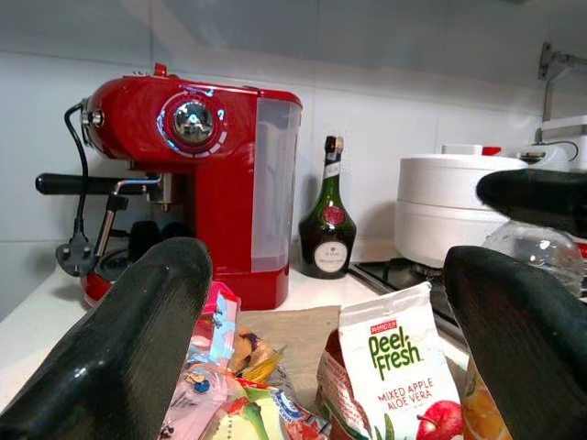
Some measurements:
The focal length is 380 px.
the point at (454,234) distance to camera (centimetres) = 53.8
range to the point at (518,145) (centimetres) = 88.2
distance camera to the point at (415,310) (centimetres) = 22.2
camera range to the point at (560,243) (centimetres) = 19.8
